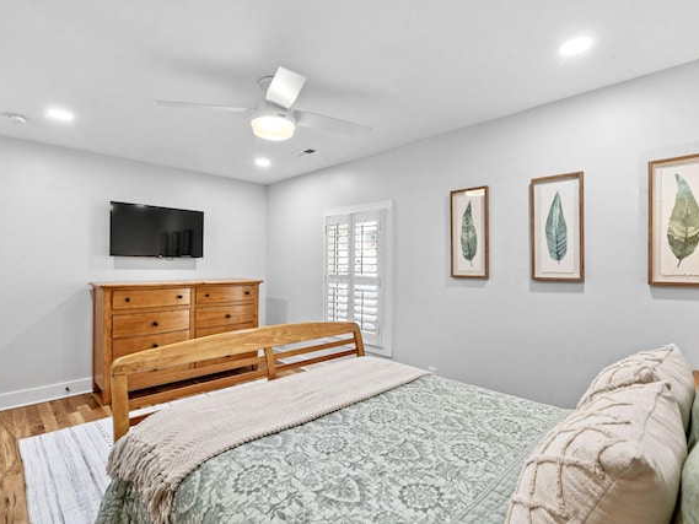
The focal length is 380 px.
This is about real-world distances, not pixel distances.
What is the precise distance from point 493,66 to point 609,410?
6.84 ft

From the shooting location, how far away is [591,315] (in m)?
2.64

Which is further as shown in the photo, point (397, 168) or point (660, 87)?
point (397, 168)

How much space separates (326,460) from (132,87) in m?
2.62

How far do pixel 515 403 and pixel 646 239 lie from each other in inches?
56.8

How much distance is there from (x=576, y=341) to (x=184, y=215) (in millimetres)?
4222

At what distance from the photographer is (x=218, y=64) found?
7.37 feet

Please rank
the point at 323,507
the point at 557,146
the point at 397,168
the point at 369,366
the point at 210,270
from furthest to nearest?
the point at 210,270, the point at 397,168, the point at 557,146, the point at 369,366, the point at 323,507

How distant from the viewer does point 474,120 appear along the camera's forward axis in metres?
3.17

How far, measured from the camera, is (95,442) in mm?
2797

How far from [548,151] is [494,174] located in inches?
16.6

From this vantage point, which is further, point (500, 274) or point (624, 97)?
point (500, 274)

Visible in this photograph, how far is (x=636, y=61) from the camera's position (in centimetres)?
227

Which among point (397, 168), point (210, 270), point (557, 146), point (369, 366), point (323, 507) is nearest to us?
point (323, 507)

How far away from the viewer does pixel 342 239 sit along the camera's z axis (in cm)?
439

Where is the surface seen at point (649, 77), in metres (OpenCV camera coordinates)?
(1.87, -1.15, 2.42)

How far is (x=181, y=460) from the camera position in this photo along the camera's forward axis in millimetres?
1297

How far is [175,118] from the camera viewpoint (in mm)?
3075

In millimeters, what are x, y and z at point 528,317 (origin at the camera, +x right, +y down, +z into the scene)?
(1366, 422, 2936)

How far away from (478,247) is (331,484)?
2475mm

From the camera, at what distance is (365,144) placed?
12.3ft

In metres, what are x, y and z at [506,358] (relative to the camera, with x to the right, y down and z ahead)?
(1.24, 0.77, 3.04)

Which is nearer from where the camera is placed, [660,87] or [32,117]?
[660,87]
